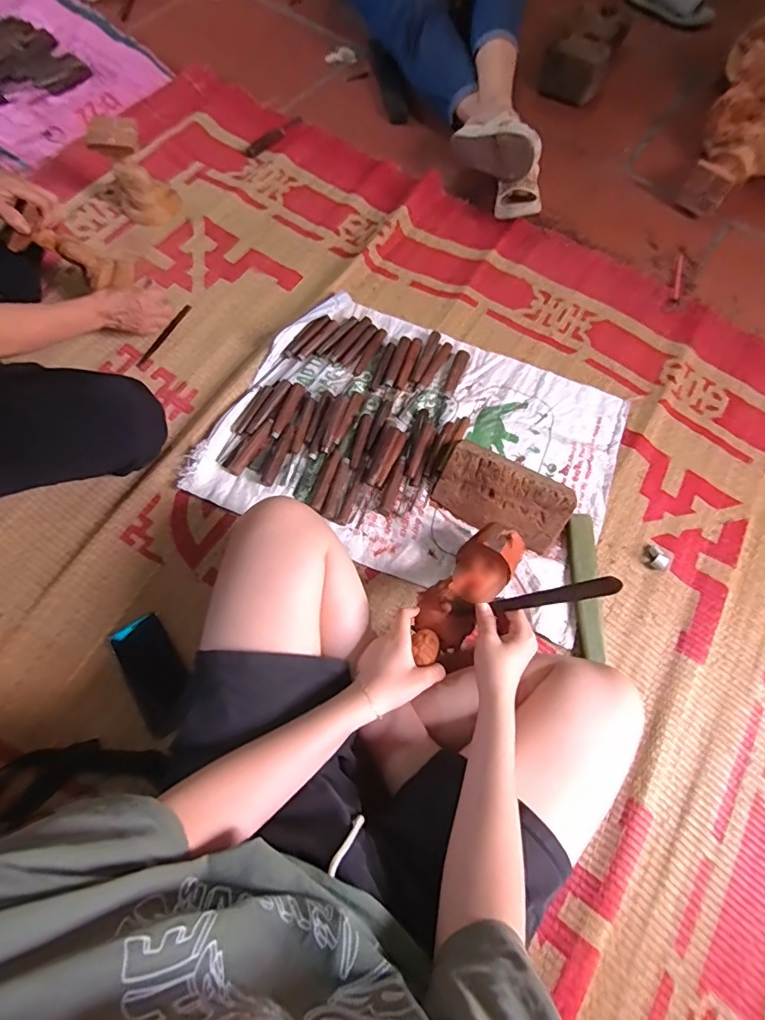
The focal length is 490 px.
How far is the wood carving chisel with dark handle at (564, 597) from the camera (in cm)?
54.1
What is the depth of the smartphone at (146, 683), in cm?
69.7
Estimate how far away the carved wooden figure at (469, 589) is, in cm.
65.6
